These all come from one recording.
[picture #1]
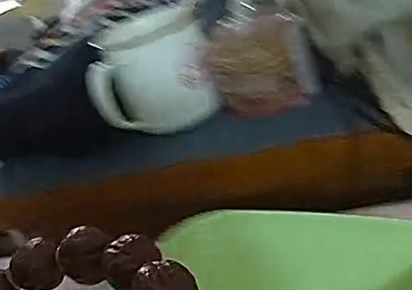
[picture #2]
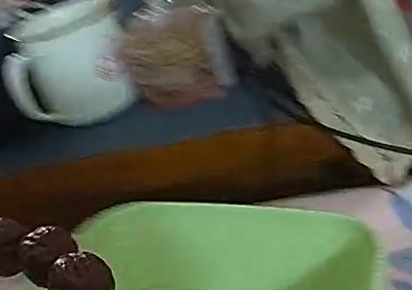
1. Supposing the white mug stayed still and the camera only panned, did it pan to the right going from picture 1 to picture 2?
yes
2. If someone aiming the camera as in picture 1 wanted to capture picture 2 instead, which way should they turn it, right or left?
right
